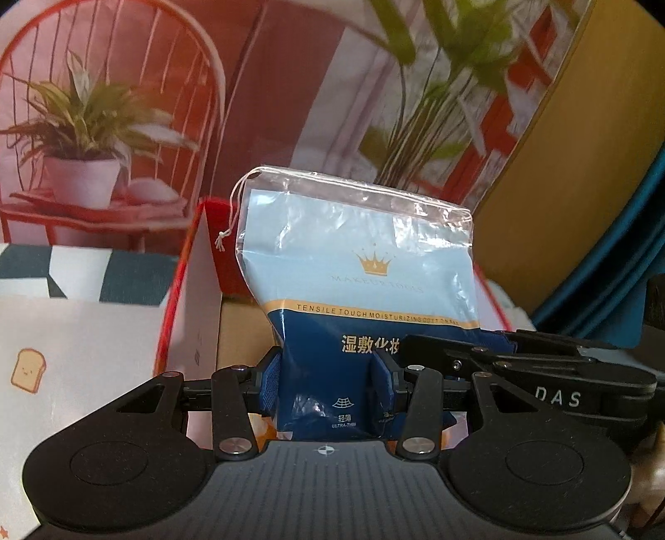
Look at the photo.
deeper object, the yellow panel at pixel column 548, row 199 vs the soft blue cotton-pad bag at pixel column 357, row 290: yellow panel
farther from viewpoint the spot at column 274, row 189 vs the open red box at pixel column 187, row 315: open red box at pixel column 187, row 315
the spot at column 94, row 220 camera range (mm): 398
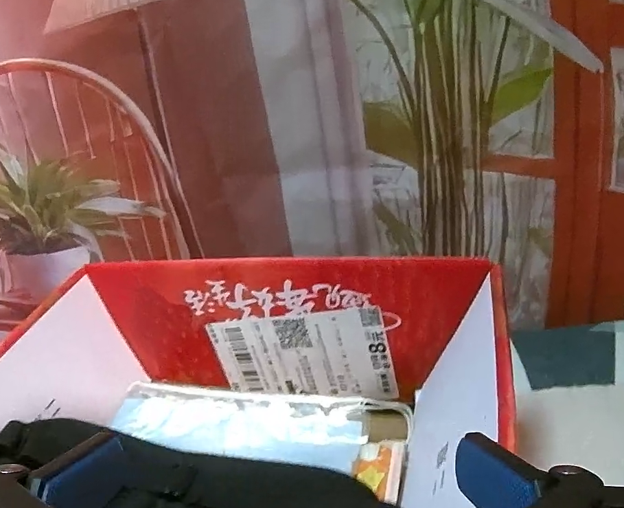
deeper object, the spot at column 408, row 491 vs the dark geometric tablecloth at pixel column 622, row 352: dark geometric tablecloth at pixel column 622, row 352
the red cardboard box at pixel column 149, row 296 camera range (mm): 369
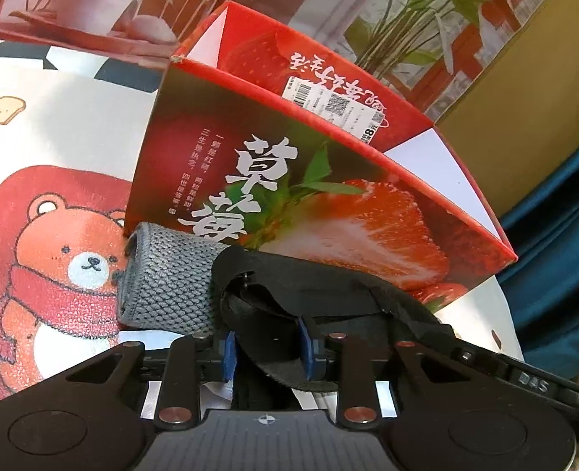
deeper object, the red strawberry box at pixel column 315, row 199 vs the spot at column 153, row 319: red strawberry box at pixel column 315, row 199
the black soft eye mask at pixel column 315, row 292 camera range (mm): 159
